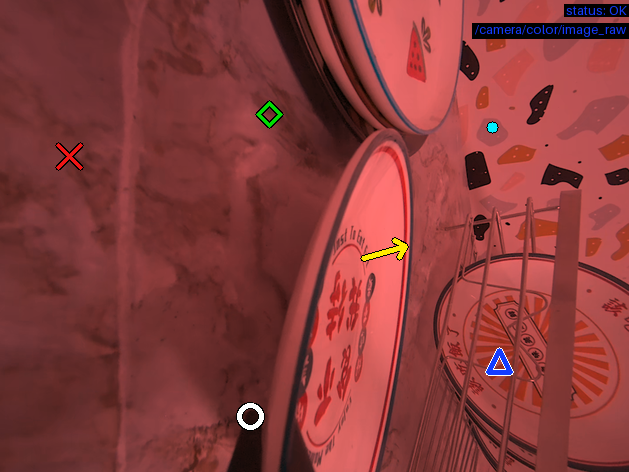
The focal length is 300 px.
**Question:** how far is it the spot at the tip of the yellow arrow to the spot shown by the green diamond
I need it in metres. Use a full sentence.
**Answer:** The straight-line distance between the spot at the tip of the yellow arrow and the spot shown by the green diamond is 0.124 metres.

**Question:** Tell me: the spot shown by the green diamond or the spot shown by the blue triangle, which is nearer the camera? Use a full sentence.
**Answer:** In the depth comparison of the spot shown by the green diamond and the spot shown by the blue triangle, the closer one is the spot shown by the green diamond.

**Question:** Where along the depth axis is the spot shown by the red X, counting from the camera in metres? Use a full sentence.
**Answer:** Measured from the camera, the spot shown by the red X is 0.084 metres away.

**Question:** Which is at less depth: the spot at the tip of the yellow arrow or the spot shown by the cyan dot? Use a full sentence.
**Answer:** Between the spot at the tip of the yellow arrow and the spot shown by the cyan dot, the lens is nearest to the spot at the tip of the yellow arrow.

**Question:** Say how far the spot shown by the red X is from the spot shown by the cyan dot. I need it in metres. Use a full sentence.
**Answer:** The distance separating the spot shown by the red X and the spot shown by the cyan dot is roughly 0.513 metres.

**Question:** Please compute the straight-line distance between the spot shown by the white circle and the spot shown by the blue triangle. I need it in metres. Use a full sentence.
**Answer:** The spot shown by the white circle and the spot shown by the blue triangle sit about 0.288 metres from each other.

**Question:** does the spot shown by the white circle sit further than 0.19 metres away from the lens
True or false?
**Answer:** False.

